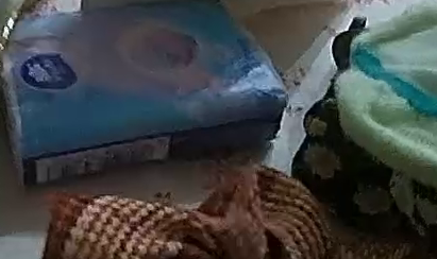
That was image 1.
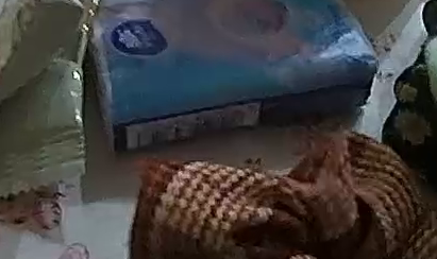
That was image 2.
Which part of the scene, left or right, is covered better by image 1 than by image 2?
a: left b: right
b
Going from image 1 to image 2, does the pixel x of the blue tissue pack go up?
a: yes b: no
a
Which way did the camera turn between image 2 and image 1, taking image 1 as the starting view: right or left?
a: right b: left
b
